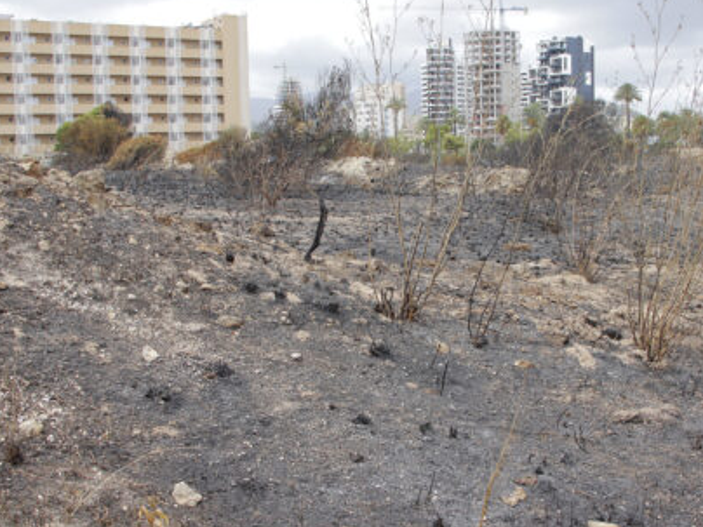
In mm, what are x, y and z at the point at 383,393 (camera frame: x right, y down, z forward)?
(162, 645, 3716)

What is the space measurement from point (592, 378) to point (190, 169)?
53.9ft

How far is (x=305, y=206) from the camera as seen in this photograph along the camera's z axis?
12.3 m

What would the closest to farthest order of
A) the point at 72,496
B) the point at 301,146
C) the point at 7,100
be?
1. the point at 72,496
2. the point at 301,146
3. the point at 7,100

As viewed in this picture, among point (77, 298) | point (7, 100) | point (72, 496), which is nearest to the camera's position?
point (72, 496)

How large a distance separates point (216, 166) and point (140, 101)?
150 ft

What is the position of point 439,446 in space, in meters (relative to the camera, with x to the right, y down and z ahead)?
(0.38, 0.78, 3.18)

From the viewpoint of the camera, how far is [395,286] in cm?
567

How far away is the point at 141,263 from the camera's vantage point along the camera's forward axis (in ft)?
15.8

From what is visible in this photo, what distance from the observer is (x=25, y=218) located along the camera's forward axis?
5126mm

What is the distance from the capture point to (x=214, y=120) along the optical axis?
58547mm

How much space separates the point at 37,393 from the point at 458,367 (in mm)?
2144

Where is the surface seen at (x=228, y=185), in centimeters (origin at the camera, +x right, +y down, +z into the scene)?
(-207, -133, 1295)

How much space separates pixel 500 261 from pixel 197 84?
178ft

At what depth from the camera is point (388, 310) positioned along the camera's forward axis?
15.8 ft

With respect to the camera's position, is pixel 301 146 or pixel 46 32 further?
pixel 46 32

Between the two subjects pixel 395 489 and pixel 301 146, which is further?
pixel 301 146

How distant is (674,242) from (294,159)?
9.71 m

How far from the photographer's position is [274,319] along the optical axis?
14.6ft

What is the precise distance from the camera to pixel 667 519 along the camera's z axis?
2541 millimetres

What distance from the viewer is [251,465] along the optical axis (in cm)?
290

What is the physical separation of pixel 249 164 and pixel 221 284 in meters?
7.21

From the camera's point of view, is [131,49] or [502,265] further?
[131,49]
